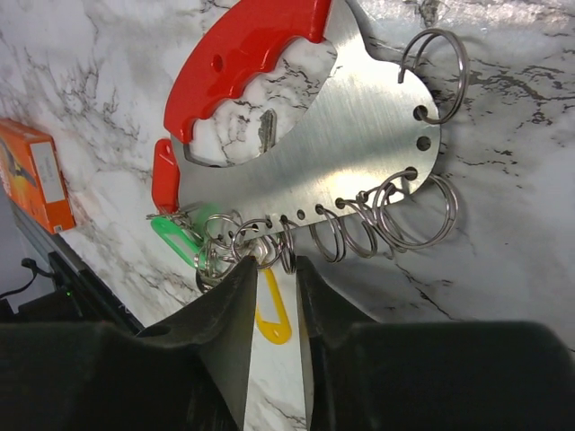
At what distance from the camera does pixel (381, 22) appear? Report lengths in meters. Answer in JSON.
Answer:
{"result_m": 0.103}
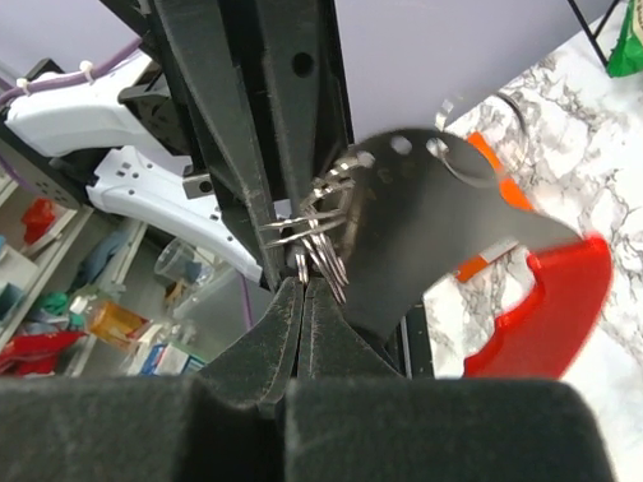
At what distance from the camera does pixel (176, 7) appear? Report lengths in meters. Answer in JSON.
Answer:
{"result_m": 0.168}
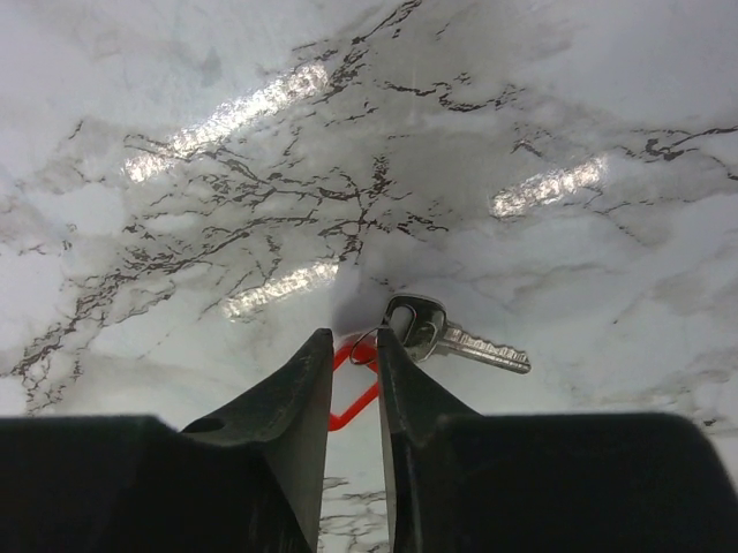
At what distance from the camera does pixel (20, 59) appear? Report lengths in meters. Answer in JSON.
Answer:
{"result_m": 0.127}
